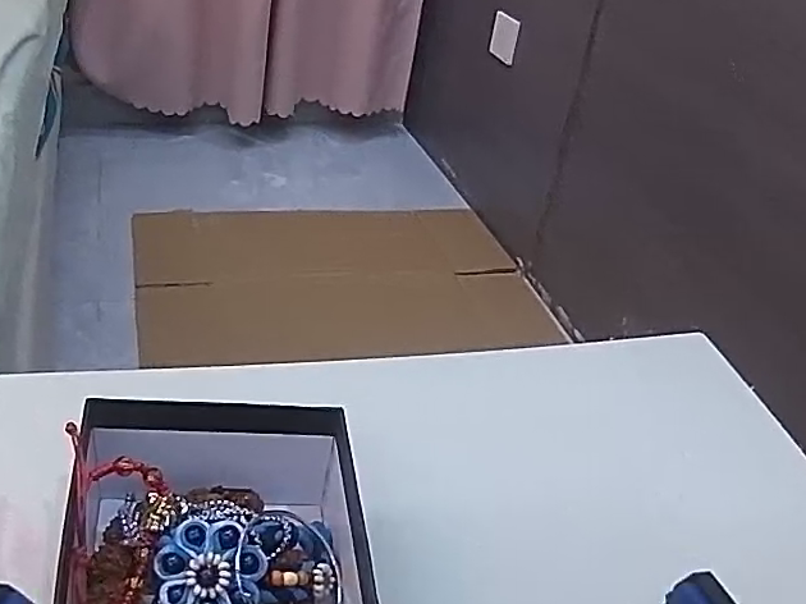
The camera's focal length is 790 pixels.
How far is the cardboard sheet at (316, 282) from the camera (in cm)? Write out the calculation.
True size ≈ 68.2 cm
Edges: (134, 290), (523, 275)
Size in pixels = sqrt((523 - 134)^2 + (290 - 275)^2) = 389 px
Distance from the camera = focal length * true size / size in pixels = 790 * 68.2 / 389 = 138.5 cm
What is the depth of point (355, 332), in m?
1.212
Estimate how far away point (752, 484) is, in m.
0.390
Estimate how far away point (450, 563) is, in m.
0.332
